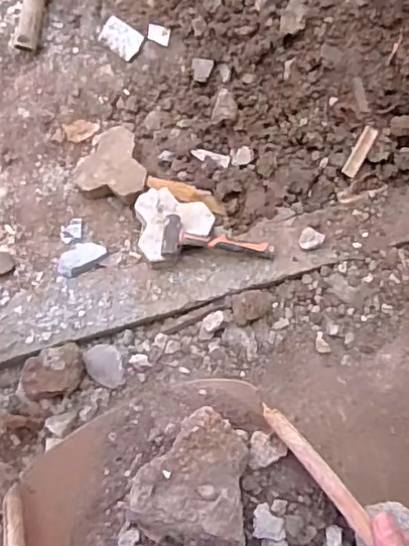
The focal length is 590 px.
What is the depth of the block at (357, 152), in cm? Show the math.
Edges: (374, 127), (346, 178)
True size across the view: about 15.2 cm
Apparent size = sqrt((374 - 346)^2 + (178 - 127)^2) = 58 px
Depth = focal length * true size / apparent size = 590 * 15.2 / 58 = 154.6 cm
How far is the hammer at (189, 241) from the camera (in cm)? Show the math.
Edges: (161, 246), (272, 247)
True size across the view: about 27.5 cm
Apparent size = sqrt((272 - 161)^2 + (247 - 246)^2) = 111 px
Depth = focal length * true size / apparent size = 590 * 27.5 / 111 = 146.2 cm
